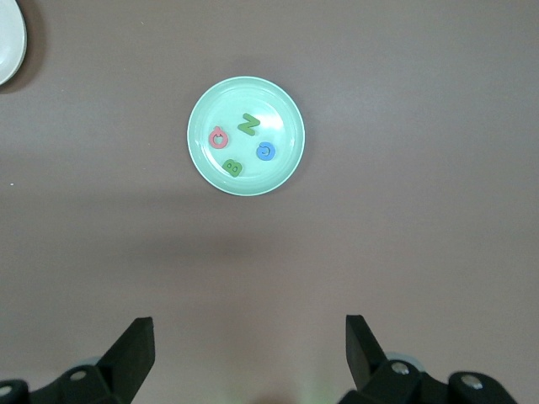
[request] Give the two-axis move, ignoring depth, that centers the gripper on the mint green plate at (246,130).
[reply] 2.9 cm left, 13.8 cm up
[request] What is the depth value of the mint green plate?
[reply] 56.7 cm
